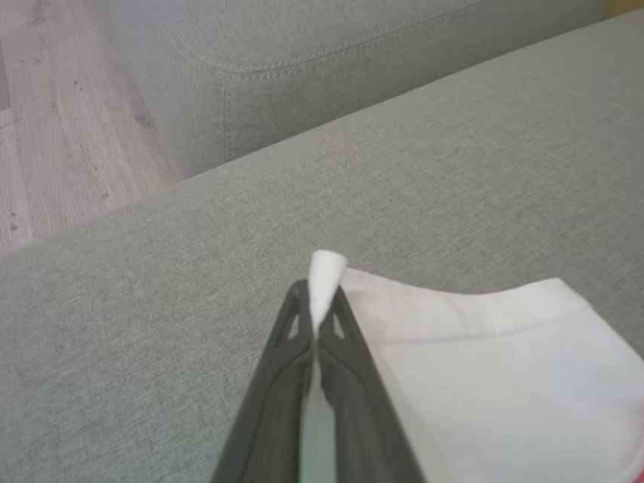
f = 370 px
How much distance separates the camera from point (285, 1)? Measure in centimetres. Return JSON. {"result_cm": 33.0}
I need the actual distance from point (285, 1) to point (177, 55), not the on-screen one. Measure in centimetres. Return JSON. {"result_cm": 10.8}
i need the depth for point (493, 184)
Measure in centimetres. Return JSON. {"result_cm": 19.2}
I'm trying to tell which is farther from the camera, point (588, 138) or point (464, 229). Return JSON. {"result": "point (588, 138)"}
